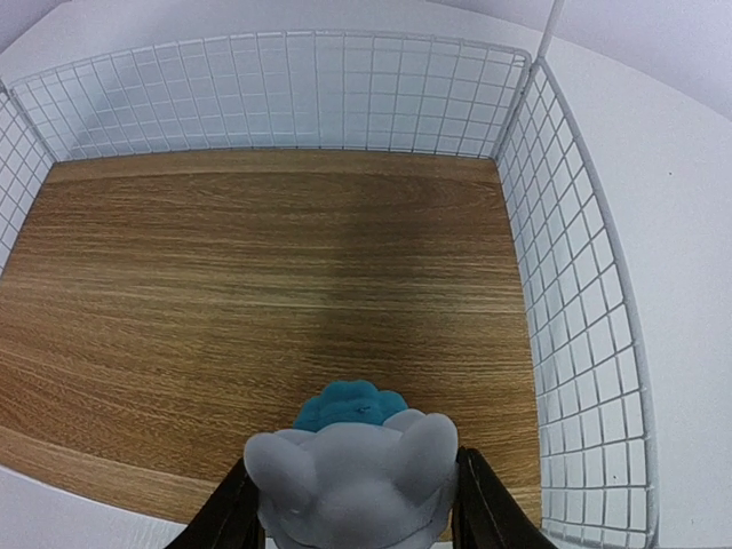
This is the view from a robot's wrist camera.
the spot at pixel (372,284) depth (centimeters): 17.2
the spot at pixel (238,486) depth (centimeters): 7.6
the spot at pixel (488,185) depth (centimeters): 20.2
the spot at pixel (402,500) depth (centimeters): 6.7
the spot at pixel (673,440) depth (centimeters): 14.7
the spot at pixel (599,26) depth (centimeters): 30.3
